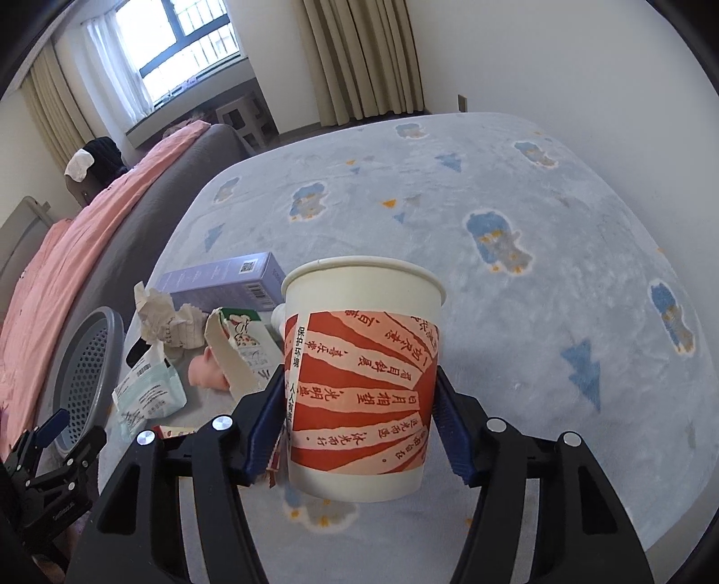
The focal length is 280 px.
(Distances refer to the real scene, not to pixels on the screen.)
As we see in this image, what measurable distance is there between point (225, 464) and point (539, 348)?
19.7 cm

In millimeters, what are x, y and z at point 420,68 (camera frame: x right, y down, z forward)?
(370, -1437, 1225)

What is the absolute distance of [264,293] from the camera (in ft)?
0.72

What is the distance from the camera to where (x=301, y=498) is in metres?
0.14

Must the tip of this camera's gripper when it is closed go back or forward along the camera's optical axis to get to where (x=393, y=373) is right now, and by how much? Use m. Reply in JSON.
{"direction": "back", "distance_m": 0.045}

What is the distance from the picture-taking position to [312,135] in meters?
1.61

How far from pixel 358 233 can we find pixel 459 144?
0.24 m

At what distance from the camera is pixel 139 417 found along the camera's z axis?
176 millimetres

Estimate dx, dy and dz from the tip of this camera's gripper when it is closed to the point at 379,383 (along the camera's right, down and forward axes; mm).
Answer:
(5, -11, -47)

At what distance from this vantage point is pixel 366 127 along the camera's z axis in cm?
45.4

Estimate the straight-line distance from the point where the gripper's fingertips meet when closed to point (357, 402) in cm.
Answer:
5.0

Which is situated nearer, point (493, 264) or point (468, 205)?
point (493, 264)

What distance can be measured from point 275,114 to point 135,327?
194.0 centimetres

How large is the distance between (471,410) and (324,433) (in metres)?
0.05

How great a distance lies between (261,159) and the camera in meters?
0.48

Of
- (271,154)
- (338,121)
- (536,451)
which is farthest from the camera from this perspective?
(338,121)

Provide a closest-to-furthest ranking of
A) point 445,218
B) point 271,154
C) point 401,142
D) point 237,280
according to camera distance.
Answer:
point 237,280 → point 445,218 → point 401,142 → point 271,154

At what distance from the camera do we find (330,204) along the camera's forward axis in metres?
0.32

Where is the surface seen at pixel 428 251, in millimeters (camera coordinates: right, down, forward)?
(61, -44, 240)

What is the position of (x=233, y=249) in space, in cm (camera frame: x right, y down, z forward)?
(-15.5, -6.2, 31.0)

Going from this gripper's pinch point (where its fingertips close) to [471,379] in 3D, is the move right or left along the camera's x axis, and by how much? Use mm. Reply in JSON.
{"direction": "right", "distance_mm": 72}

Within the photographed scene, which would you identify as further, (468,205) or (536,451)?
(468,205)

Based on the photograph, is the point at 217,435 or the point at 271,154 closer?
the point at 217,435

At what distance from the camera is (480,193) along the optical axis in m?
0.27

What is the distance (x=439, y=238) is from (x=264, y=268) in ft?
0.52

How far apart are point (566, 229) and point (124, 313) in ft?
2.53

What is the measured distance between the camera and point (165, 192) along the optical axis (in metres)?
0.60
